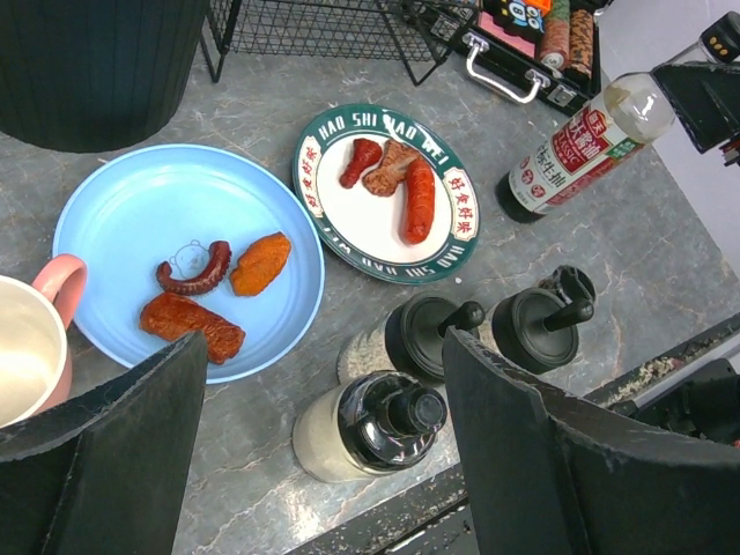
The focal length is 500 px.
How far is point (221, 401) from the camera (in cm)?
36.8
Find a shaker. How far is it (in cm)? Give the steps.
Location: (365, 428)
Edges: (355, 379), (385, 474)
Size in the image = √((385 - 355)² + (474 - 379)²) = 100 px
Real size ≈ 5.7 cm
Distance from the camera = focal length · real size / size in the image = 500 · 5.7 / 100 = 28.5 cm
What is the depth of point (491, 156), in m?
0.59
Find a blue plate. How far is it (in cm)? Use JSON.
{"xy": [175, 197], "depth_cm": 41.0}
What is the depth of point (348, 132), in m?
0.51
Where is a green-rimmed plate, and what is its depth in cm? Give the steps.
Location: (359, 216)
Edges: (308, 127), (464, 261)
Size in the image = √((464 - 308)² + (261 - 127)²) = 206 px
Real size ≈ 19.7 cm
Distance from the camera = focal length · real size / size in the image = 500 · 19.7 / 206 = 47.8 cm
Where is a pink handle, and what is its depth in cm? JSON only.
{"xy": [59, 282], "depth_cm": 27.5}
